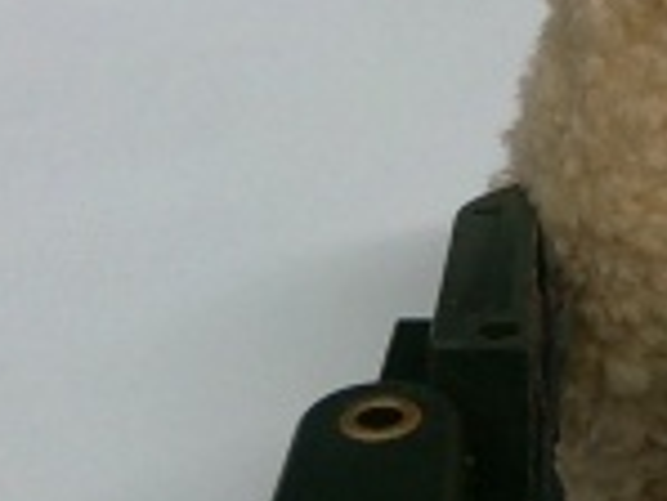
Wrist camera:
> Need depth of point (266, 172) from the camera. Answer in cm. Reply in plain English.
The camera depth at point (266, 172) is 22.9 cm.
> Need depth of point (226, 24) from the camera. Answer in cm. Reply in plain English.
The camera depth at point (226, 24) is 26.9 cm.
> Need depth of point (176, 123) from the camera. Answer in cm. Reply in plain English.
The camera depth at point (176, 123) is 24.5 cm.
> Need depth of point (38, 11) from the camera. Answer in cm. Reply in plain English.
The camera depth at point (38, 11) is 28.6 cm.
> Need depth of point (60, 6) from the camera. Answer in cm. Reply in plain English.
The camera depth at point (60, 6) is 28.6 cm.
